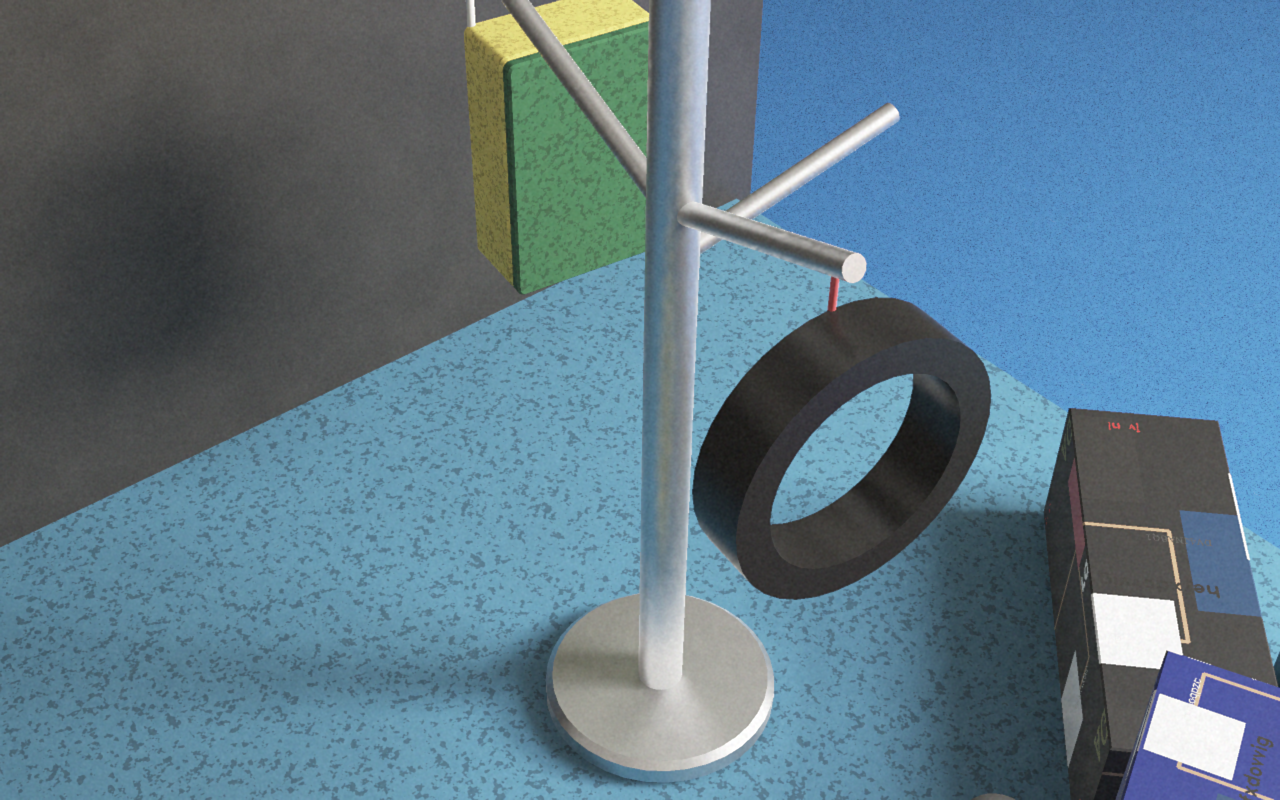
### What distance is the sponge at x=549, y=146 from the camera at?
Relative to the camera, the sponge at x=549, y=146 sits at a depth of 660 mm.

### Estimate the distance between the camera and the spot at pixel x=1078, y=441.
The spot at pixel x=1078, y=441 has a depth from the camera of 755 mm.

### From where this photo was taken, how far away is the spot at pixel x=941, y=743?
Relative to the camera, the spot at pixel x=941, y=743 sits at a depth of 711 mm.

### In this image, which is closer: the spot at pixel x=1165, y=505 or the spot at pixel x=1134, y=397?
Comparing the spot at pixel x=1165, y=505 and the spot at pixel x=1134, y=397, the smaller distance from the camera belongs to the spot at pixel x=1165, y=505.

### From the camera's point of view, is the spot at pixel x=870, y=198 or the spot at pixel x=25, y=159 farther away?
Comparing the spot at pixel x=25, y=159 with the spot at pixel x=870, y=198, the object at greater depth is the spot at pixel x=870, y=198.

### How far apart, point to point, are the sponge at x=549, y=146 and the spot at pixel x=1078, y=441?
The segment joining the sponge at x=549, y=146 and the spot at pixel x=1078, y=441 has a length of 286 mm.

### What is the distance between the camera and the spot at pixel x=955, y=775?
The estimated depth of the spot at pixel x=955, y=775 from the camera is 698 mm.

